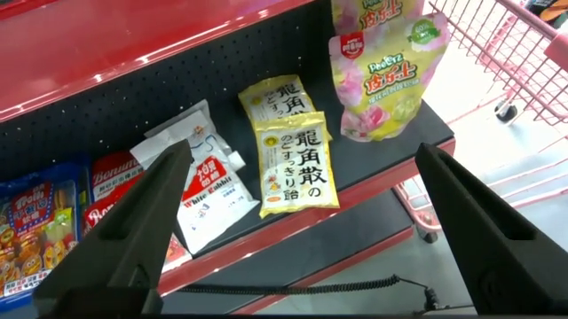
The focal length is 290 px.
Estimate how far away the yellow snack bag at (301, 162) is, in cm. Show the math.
Real size ≈ 12.1 cm
Endpoints: (260, 168), (329, 159)
Apparent size = sqrt((329 - 260)^2 + (168 - 159)^2) = 70 px
Distance from the camera = focal length * real size / apparent size = 290 * 12.1 / 70 = 50.1 cm
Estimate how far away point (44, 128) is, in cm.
50.0
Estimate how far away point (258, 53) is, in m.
0.557
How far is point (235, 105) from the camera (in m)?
0.609
